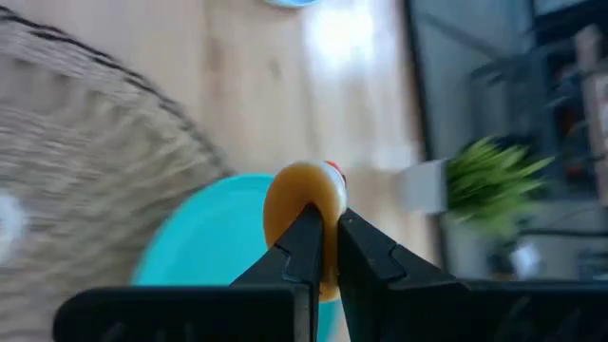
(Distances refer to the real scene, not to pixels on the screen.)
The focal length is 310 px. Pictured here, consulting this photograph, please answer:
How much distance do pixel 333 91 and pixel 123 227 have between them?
27.0cm

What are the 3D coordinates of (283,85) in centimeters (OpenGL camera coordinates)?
(-2.0, 8.8, -33.0)

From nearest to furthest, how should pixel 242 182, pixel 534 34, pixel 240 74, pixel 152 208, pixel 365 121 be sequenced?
pixel 152 208, pixel 242 182, pixel 240 74, pixel 365 121, pixel 534 34

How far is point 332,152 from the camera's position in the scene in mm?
370

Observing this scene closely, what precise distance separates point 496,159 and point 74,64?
418 millimetres

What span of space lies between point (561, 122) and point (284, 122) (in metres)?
2.828

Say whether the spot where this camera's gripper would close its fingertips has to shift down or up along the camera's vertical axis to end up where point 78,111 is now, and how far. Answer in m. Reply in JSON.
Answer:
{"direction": "up", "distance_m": 0.057}

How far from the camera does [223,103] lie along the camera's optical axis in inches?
11.11

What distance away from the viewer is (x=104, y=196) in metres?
0.209

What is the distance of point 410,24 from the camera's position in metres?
0.514

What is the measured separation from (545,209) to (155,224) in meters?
3.200

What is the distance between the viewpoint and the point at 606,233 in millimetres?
2279

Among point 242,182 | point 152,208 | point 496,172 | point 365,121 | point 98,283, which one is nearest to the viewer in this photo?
point 98,283

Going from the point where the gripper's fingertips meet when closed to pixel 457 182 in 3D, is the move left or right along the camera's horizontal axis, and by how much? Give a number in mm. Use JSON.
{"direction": "right", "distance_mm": 175}

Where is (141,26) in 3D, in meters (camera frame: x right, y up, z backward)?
(-0.127, 0.112, -0.241)

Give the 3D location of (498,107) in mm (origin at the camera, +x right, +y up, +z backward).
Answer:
(1749, 543, -2735)

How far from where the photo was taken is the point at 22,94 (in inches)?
7.35

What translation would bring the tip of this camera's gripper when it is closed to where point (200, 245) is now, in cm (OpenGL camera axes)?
(-9.0, -4.2, -13.2)

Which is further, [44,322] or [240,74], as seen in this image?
[240,74]

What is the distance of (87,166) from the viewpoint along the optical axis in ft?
0.669

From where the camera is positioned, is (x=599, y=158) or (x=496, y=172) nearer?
(x=496, y=172)

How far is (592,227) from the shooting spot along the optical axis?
93.04 inches

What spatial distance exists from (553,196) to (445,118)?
3.205 feet

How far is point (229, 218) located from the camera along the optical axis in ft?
0.861

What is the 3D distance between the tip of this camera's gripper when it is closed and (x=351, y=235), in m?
0.028

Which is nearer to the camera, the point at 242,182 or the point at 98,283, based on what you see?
the point at 98,283

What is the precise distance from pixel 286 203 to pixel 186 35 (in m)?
0.224
